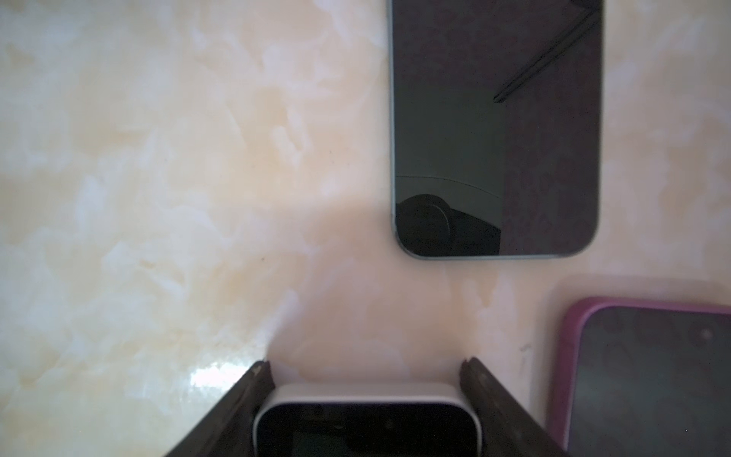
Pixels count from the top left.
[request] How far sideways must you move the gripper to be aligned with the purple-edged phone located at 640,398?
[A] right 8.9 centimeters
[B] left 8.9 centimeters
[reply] [A] right 8.9 centimeters
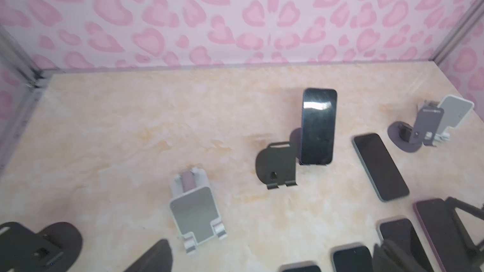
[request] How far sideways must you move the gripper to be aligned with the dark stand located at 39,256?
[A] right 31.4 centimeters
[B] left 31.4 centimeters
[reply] [B] left 31.4 centimeters
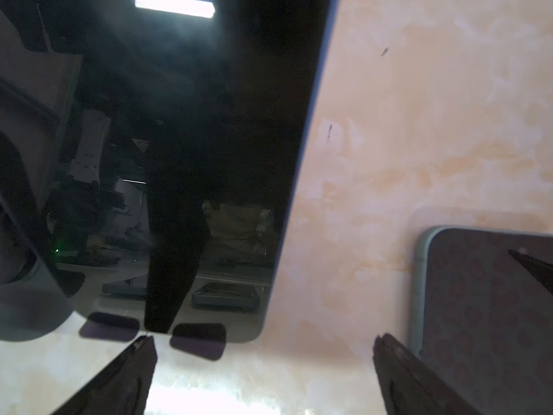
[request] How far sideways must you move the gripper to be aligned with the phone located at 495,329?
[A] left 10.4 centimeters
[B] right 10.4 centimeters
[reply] [B] right 10.4 centimeters
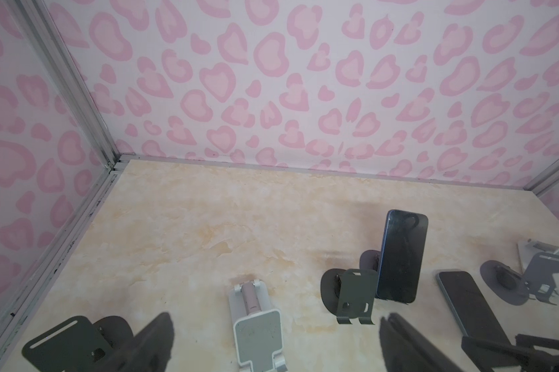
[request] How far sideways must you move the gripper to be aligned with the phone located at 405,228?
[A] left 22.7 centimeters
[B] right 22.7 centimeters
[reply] [B] right 22.7 centimeters
